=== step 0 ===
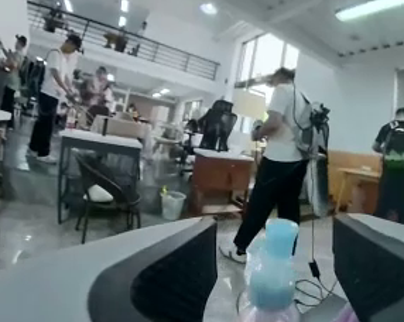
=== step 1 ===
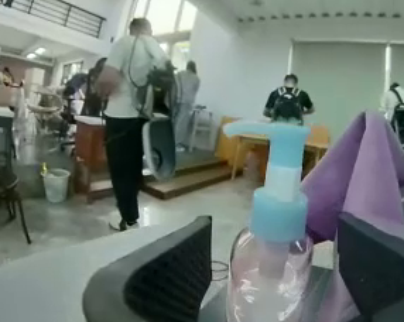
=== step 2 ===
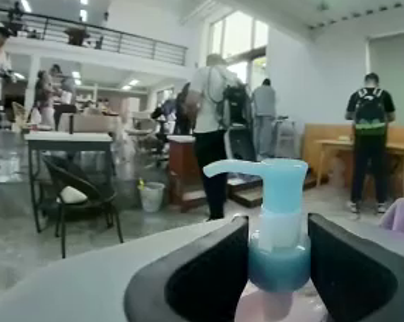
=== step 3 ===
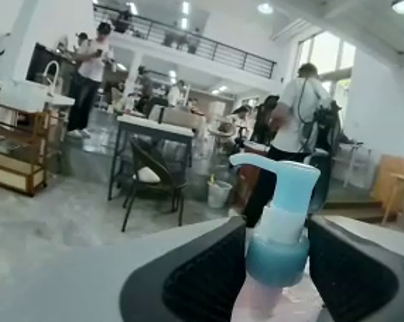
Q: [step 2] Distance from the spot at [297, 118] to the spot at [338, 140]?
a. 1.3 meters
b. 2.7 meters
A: a
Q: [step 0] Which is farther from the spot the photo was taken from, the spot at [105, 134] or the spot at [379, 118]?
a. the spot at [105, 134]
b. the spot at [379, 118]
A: b
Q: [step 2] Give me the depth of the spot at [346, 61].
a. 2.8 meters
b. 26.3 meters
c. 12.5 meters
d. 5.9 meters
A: a
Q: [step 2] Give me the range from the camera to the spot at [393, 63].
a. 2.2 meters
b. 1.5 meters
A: a
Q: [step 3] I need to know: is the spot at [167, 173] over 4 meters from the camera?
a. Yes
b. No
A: b
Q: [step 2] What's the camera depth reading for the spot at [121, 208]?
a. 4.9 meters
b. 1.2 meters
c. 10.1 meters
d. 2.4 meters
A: d
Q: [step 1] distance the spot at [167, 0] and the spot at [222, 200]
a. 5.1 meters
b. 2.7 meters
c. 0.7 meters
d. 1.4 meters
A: a
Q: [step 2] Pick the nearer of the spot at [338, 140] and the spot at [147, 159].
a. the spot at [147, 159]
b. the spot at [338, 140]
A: b
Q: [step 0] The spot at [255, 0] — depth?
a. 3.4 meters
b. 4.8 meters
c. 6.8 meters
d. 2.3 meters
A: d
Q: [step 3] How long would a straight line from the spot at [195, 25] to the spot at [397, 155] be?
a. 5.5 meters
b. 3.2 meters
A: a
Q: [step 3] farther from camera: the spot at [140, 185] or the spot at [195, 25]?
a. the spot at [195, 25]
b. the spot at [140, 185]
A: a
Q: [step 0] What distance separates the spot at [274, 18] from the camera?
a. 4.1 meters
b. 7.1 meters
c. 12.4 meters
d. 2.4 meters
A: d
